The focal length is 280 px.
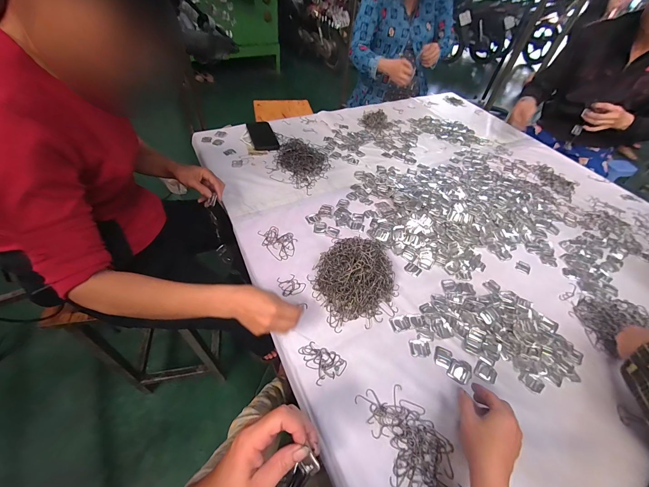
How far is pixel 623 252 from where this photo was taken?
72.6cm

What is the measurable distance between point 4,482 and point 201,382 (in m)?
0.64

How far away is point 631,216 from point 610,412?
0.68 metres

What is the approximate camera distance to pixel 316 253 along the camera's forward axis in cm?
64.4

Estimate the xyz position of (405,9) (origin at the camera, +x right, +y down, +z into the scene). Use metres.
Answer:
(0.344, -1.000, 1.187)

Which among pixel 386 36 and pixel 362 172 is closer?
pixel 362 172

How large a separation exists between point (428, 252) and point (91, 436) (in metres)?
1.38

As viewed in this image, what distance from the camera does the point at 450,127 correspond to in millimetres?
1086

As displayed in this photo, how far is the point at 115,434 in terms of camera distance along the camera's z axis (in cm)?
103.3

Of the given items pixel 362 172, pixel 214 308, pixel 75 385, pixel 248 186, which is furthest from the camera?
pixel 75 385

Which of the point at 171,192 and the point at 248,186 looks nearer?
the point at 248,186

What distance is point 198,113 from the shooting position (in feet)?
4.81

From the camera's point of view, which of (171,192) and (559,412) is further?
(171,192)

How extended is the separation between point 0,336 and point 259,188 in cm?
135.5

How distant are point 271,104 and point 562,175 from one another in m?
1.32

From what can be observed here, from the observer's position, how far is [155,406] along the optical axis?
108.2 cm

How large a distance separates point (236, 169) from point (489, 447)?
81.7cm

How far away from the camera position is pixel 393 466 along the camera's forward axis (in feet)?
1.31

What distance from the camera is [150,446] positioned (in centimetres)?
100.4

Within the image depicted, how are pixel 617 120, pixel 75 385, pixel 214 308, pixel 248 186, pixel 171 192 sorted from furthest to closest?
pixel 171 192, pixel 75 385, pixel 617 120, pixel 248 186, pixel 214 308

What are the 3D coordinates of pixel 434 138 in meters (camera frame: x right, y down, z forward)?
(0.411, -0.391, 1.038)

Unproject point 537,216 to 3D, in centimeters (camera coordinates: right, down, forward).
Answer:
(59.8, -7.7, 78.2)

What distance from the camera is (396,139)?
39.78 inches
